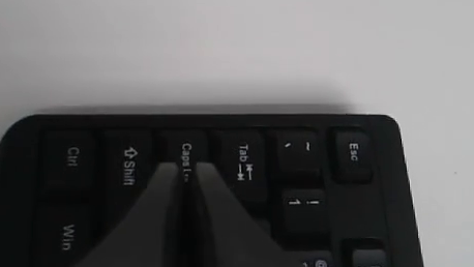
| lateral gap to the key near (63, 227) | Left by 4 centimetres. |
| lateral gap to the keyboard near (319, 178) | Right by 5 centimetres. |
